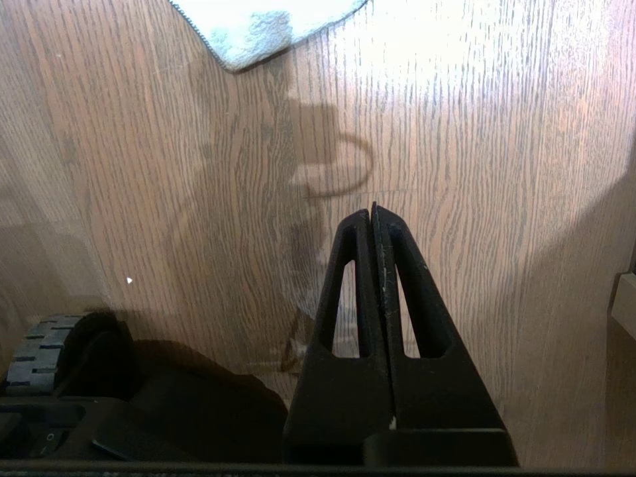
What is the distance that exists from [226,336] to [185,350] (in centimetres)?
6.1

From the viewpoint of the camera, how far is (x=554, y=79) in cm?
40.3

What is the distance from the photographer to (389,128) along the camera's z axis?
17.05 inches

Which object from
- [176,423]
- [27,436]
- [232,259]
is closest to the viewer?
[27,436]

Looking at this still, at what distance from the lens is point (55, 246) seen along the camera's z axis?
20.01 inches

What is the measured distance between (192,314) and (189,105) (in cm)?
25.2

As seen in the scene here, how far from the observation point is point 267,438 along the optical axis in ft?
1.651

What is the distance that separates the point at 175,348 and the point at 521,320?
1.459 ft

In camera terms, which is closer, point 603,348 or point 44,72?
point 44,72

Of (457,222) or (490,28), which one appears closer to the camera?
(490,28)

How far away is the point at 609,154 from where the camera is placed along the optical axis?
0.430m

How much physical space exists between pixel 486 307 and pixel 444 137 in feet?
0.716

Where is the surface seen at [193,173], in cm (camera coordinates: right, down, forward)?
(-13.5, -7.0, 46.3)

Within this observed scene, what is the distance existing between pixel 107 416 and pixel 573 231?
49.9 cm

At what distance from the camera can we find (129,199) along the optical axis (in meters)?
0.479

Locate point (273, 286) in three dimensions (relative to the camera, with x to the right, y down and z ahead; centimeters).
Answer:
(-5.4, 5.6, 51.6)

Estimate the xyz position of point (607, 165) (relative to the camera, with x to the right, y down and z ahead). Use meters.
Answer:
(0.307, -0.078, 0.435)

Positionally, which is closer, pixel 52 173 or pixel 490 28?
pixel 490 28

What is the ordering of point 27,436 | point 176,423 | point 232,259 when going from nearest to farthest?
point 27,436 → point 176,423 → point 232,259

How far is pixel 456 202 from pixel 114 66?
14.80 inches

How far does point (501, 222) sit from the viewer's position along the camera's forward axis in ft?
1.535

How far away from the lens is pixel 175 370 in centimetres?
52.3

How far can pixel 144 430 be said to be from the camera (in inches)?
14.09
